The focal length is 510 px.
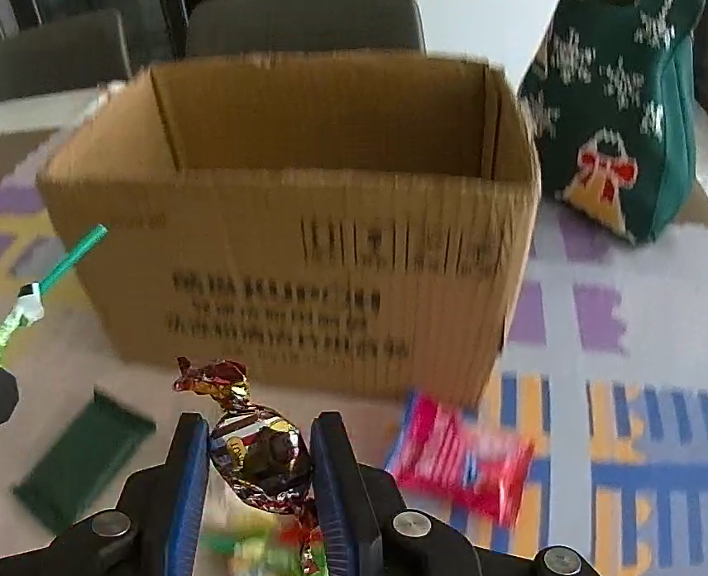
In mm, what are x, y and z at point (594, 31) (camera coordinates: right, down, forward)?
(184, -182, 310)

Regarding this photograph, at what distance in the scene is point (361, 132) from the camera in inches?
12.70

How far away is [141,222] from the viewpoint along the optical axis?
0.213 metres

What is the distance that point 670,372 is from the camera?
11.56 inches

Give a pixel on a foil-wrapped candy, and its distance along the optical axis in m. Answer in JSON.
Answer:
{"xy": [261, 452], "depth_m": 0.105}

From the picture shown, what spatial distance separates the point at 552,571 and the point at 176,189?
0.615 feet

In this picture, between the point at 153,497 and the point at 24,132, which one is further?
the point at 24,132

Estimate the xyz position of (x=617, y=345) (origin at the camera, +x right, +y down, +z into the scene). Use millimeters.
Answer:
(181, 38, 313)

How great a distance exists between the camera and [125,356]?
0.302 metres

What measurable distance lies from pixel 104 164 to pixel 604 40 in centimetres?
35.4

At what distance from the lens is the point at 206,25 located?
0.692 metres

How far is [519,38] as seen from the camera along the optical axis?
4.112 feet

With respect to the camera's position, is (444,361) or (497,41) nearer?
(444,361)

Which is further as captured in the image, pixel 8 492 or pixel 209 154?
pixel 209 154

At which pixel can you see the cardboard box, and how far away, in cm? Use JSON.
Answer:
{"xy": [293, 250], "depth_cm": 21.3}

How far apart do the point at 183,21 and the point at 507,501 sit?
1.708 meters

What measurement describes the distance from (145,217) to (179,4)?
1.581m

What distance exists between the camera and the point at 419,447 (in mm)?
244

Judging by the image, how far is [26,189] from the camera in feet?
1.649
